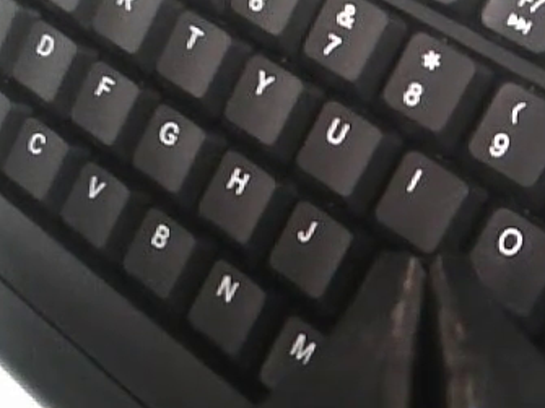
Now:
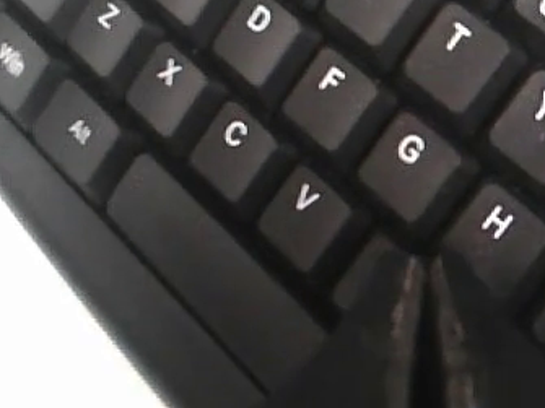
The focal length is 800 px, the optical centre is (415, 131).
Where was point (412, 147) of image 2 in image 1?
[171, 133]
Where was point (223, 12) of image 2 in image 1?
[21, 45]
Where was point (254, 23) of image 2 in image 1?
[44, 51]
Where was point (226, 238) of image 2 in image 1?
[39, 232]
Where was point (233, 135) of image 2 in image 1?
[36, 146]
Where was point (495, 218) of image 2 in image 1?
[236, 181]
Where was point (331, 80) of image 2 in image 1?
[105, 89]
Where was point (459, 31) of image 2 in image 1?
[196, 35]
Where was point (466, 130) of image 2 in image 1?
[210, 114]
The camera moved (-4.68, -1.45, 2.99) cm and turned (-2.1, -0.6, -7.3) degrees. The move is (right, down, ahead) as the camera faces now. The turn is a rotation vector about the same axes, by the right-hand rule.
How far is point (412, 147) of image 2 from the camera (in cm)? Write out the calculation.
Match in image 1: (171, 133)
Lens distortion: small
With the camera's turn undone = (171, 133) rotated by (2.1, 0.6, 7.3) degrees = (183, 73)
Disparity in x = 183 - 412 = -229 px
Pixels from centre = 183 - 415 = -232 px
Depth = (focal length × move right - pixels from centre × move ahead) / disparity = (800 × (-4.68) - (-232) × 2.99) / (-229) = (-3744 - (-693.68)) / (-229) = -3050.32 / (-229) = 13.3 cm
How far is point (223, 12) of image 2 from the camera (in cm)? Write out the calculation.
Match in image 1: (21, 45)
Lens distortion: small
With the camera's turn undone = (21, 45) rotated by (2.1, 0.6, 7.3) degrees = (45, -33)
Disparity in x = 45 - 223 = -178 px
Pixels from centre = 45 - 415 = -370 px
Depth = (focal length × move right - pixels from centre × move ahead) / disparity = (800 × (-4.68) - (-370) × 2.99) / (-178) = (-3744 - (-1106.3)) / (-178) = -2637.7 / (-178) = 14.8 cm
